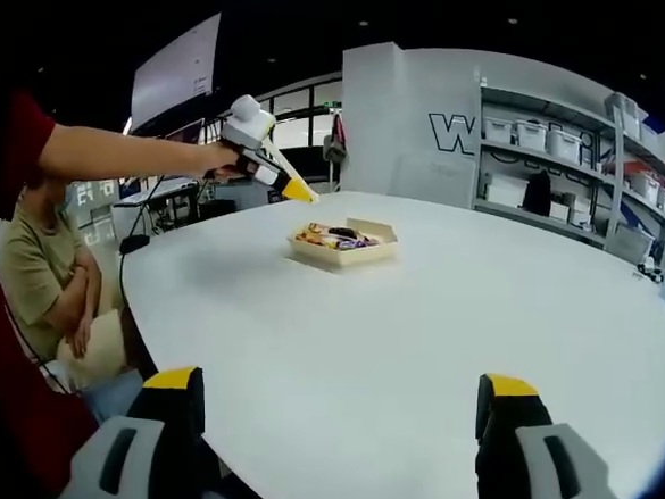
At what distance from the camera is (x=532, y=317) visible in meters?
0.235

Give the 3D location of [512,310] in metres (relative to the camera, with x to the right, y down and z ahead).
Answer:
(0.248, 0.080, 0.255)

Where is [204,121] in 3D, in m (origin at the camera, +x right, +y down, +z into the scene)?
(-0.466, -0.476, 0.691)

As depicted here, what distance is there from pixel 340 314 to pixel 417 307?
0.320ft

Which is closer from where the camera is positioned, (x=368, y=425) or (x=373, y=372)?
(x=368, y=425)

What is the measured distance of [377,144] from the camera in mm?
2587

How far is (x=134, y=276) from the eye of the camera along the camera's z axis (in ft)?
1.122

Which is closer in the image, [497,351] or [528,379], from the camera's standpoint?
[528,379]

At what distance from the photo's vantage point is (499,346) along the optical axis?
0.647 feet

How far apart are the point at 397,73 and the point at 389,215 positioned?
249.5 cm

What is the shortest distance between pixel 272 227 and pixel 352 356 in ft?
1.544

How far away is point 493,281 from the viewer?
13.30 inches

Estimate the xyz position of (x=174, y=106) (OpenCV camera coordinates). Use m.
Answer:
(-0.567, -0.528, 0.607)

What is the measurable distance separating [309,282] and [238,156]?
21.5 cm

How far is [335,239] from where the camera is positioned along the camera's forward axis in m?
0.418

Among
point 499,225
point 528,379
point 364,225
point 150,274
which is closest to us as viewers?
point 528,379

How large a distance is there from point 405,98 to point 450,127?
618mm

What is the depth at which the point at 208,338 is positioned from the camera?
0.219 m

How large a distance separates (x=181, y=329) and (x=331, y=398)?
0.189m

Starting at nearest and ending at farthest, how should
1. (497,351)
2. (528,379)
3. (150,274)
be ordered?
(528,379) < (497,351) < (150,274)

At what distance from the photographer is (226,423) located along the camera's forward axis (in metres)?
0.129

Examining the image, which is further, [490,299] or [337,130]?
[337,130]

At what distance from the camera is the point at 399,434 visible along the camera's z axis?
0.410 ft
